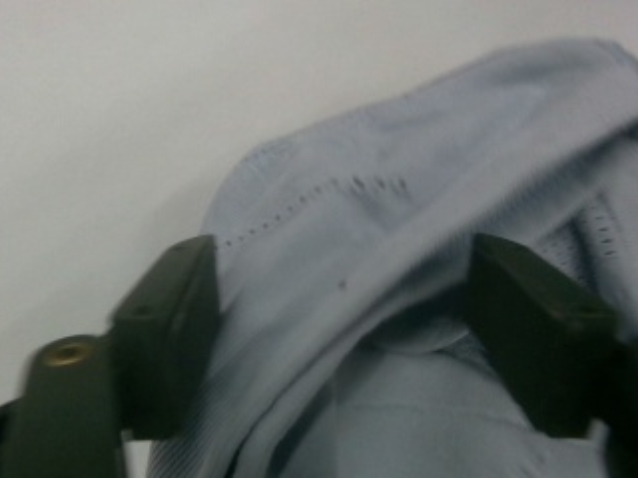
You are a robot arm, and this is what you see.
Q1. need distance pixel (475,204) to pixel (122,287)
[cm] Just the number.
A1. 12.2

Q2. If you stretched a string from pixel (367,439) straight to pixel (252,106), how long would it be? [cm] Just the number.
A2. 15.8

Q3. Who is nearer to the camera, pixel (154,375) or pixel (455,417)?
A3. pixel (154,375)

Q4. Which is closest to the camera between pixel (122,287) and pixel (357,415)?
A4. pixel (357,415)

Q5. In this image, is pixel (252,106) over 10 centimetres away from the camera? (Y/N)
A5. Y

